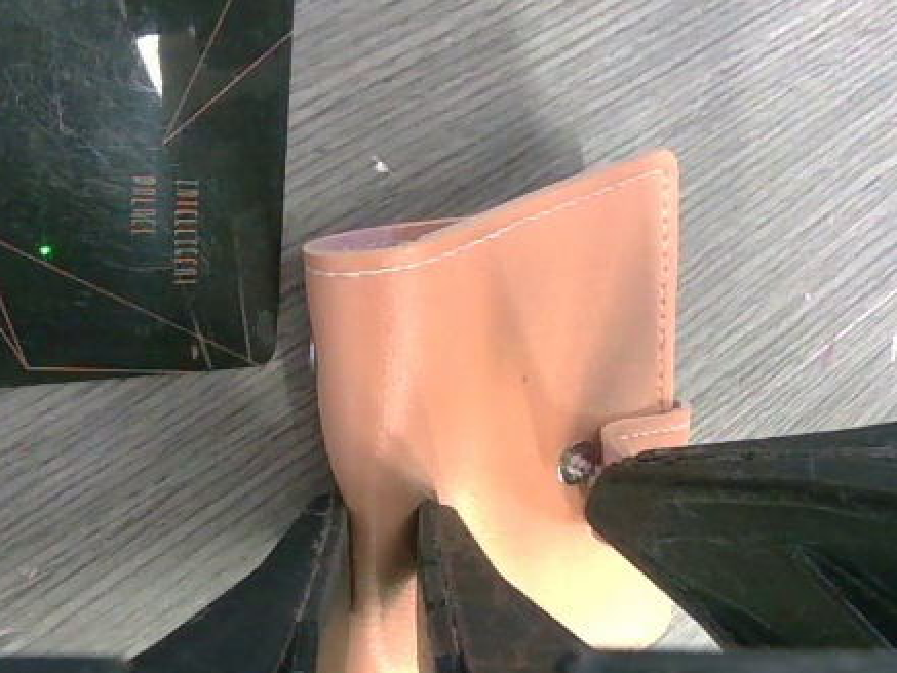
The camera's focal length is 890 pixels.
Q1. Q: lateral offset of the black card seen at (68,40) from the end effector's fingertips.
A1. My estimate is 3.6 cm left.

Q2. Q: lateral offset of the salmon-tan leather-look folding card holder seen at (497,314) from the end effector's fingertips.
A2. That's 2.0 cm right.

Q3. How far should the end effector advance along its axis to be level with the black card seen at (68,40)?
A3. Approximately 2.2 cm.

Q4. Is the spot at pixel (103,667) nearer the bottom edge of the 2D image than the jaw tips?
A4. Yes.

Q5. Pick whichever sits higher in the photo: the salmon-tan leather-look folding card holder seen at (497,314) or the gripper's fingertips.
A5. In the photo, the salmon-tan leather-look folding card holder seen at (497,314) appears higher than the gripper's fingertips.

